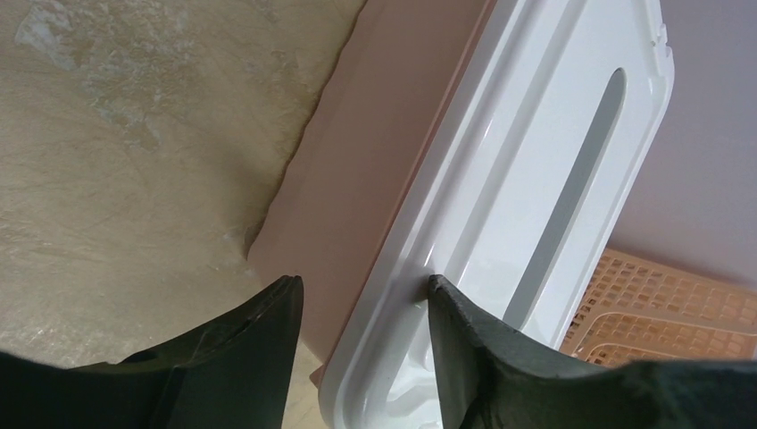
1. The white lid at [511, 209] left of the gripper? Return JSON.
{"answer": false}
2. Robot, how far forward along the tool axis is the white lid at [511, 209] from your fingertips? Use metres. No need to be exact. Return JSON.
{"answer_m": 0.04}
